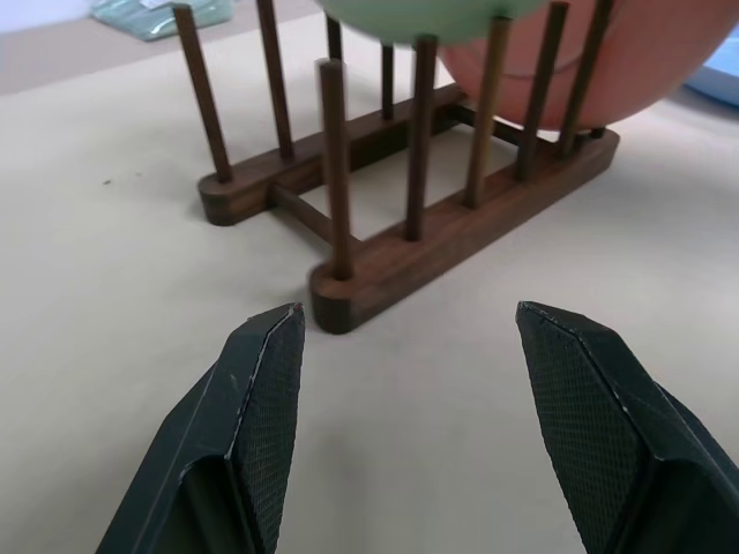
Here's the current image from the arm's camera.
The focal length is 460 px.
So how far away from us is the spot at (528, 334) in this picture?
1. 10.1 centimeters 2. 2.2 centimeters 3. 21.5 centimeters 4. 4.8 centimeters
1. 10.1 centimeters
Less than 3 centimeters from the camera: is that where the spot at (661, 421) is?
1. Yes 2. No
2. No
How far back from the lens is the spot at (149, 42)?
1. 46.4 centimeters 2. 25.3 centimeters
1. 46.4 centimeters
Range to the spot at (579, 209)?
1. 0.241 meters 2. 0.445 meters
1. 0.241 meters
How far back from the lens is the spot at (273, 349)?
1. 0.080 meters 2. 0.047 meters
1. 0.080 meters
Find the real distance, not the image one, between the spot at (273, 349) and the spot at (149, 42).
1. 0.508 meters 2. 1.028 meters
1. 0.508 meters
